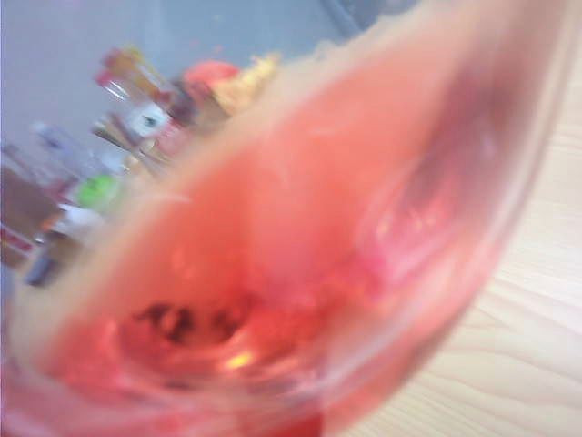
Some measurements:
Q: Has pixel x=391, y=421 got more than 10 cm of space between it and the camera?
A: Yes.
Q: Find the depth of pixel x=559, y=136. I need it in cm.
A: 30.1 cm.
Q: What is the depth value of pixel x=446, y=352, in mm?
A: 244 mm.
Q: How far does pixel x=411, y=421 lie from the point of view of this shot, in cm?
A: 23.1 cm.
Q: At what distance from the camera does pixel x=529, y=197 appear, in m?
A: 0.281 m.
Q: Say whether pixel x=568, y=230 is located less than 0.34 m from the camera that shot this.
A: Yes.
